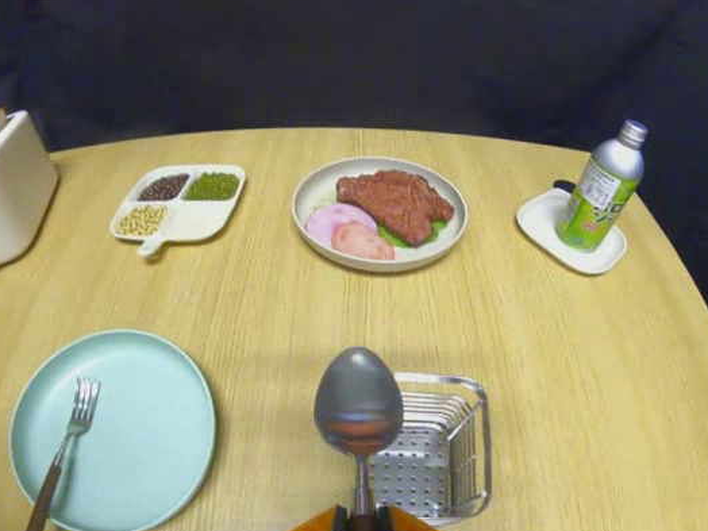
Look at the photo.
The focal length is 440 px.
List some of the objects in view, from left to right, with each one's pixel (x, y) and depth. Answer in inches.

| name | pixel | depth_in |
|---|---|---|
| white divided dish | [184, 220] | 18.4 |
| white divided dish | [316, 189] | 19.6 |
| cooked meat | [404, 204] | 18.4 |
| metal wire basket | [438, 469] | 12.5 |
| white divided dish | [538, 218] | 19.6 |
| green bottle | [612, 173] | 14.2 |

